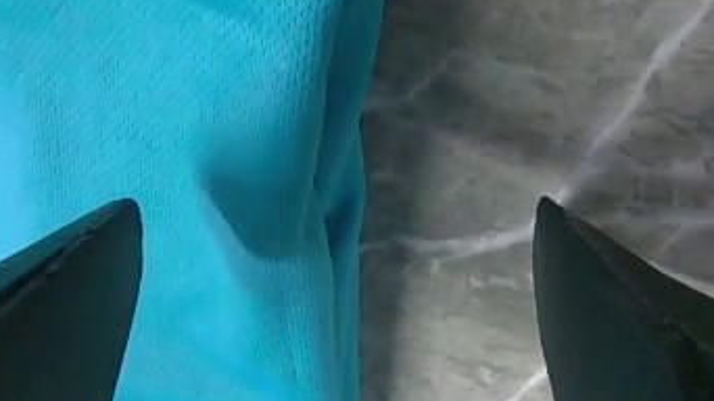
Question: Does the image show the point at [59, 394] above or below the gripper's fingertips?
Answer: In the image, the point at [59, 394] is below the gripper's fingertips.

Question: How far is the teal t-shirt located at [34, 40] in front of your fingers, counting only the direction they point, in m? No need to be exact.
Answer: About 0.03 metres, forward only.

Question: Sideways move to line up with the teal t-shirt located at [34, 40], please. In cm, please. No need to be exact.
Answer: Estimate: 6 centimetres to the left.

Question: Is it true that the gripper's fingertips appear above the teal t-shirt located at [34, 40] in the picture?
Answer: No.

